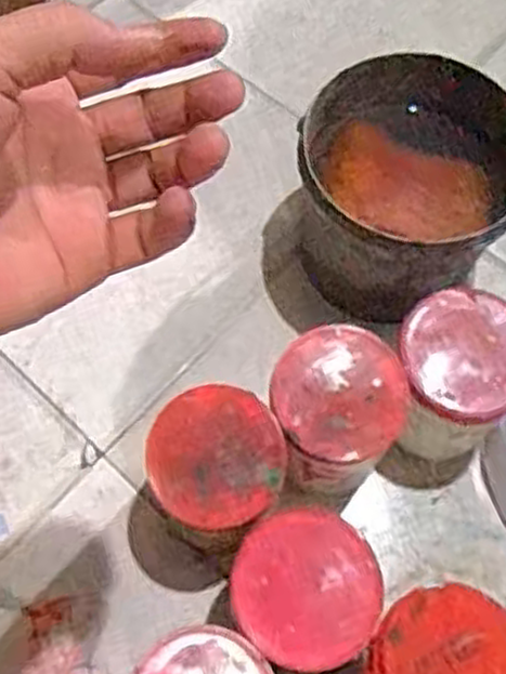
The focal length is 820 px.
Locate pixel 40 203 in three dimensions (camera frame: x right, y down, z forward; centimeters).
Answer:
(-7.0, -4.4, 26.3)

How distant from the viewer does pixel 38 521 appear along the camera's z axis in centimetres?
73.1

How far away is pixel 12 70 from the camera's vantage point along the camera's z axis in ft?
0.73

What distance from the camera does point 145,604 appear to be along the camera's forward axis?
708 millimetres

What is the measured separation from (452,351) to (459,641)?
0.20 m

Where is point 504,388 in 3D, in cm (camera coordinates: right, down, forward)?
(18.5, 3.5, 63.2)

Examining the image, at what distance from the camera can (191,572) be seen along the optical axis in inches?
28.25

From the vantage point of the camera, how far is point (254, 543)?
581 millimetres

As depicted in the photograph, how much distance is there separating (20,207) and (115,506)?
513 mm

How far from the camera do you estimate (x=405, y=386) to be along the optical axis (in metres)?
0.63

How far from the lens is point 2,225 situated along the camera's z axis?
25.2 centimetres

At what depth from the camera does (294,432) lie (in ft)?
2.04

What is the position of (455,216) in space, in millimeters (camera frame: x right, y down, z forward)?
(175, -107, 718)

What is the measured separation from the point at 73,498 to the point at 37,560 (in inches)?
2.27

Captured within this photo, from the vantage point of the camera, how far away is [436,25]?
3.094 ft

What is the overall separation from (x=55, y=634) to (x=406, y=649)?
11.70 inches

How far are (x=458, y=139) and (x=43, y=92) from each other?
19.95 inches

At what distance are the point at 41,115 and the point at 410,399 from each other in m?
0.42
